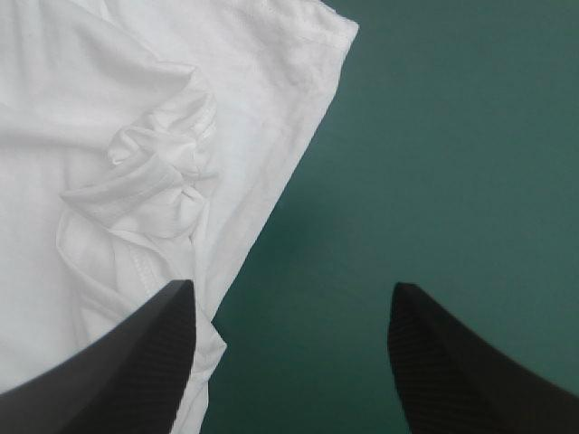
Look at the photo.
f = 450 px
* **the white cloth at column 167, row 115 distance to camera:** 21.9 centimeters.
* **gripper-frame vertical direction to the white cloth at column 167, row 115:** Up.
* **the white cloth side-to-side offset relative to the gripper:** Left: 6.1 centimeters.
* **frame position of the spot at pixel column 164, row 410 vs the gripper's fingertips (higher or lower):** Lower.
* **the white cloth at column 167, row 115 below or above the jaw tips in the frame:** Above.
